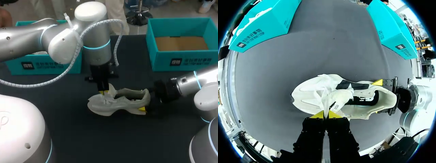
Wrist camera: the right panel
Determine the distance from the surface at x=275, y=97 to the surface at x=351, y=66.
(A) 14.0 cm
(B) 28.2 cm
(B)
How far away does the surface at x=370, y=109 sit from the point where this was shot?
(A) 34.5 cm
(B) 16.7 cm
(B)
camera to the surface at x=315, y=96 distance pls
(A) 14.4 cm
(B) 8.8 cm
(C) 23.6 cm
(A)
